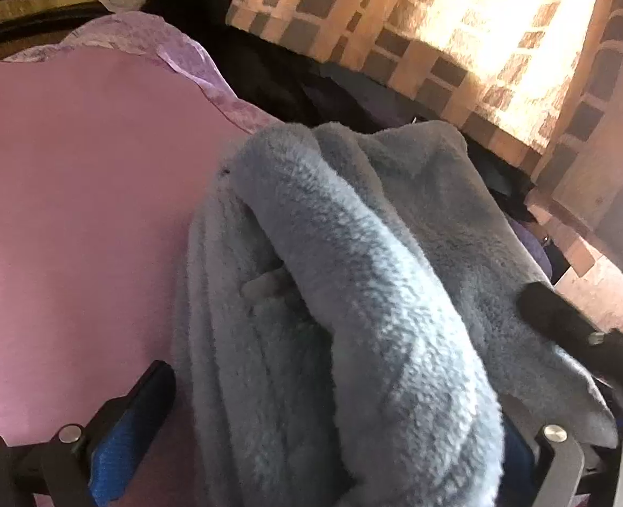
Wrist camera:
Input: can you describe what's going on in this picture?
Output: a fluffy grey-blue piece of fabric is bunched and folded up in front of the camera, with dark gripper fingers on both sides of it. a smooth pink cloth covers the left side, with a patterned lilac edge along its top. at the upper right, light shines through a checkered curtain-like fabric.
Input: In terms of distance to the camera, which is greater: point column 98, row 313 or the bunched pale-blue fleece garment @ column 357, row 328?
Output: point column 98, row 313
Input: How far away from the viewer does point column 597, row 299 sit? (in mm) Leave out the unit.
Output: 348
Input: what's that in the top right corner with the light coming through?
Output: a checkered curtain-like fabric
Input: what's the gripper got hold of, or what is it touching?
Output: its right finger looks to be touching the fluffy grey-blue fabric between the fingers.
